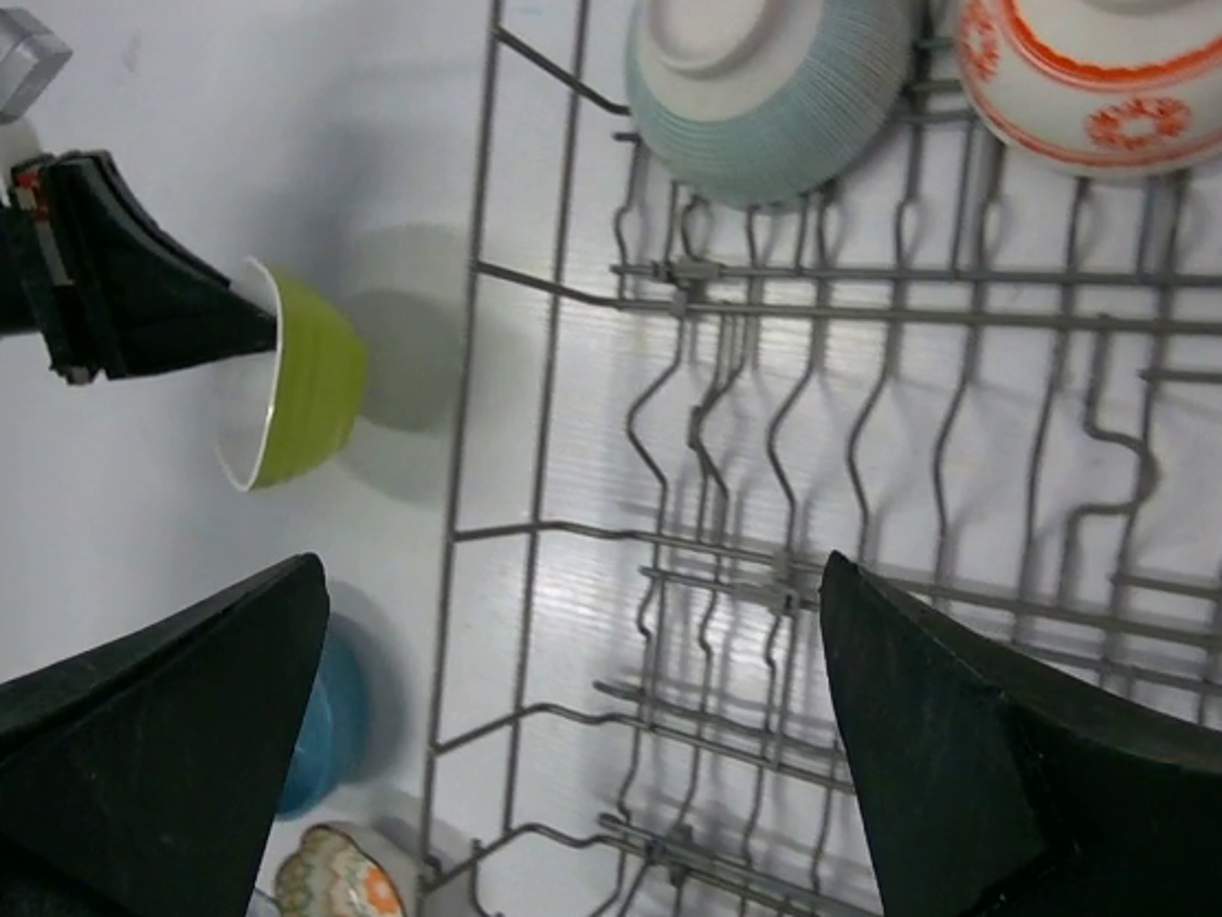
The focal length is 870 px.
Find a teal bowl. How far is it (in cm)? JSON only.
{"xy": [770, 47], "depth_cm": 28.8}
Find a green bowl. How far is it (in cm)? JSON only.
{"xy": [286, 377], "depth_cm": 37.3}
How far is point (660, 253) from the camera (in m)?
0.379
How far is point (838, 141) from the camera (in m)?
0.312
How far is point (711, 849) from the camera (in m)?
0.377
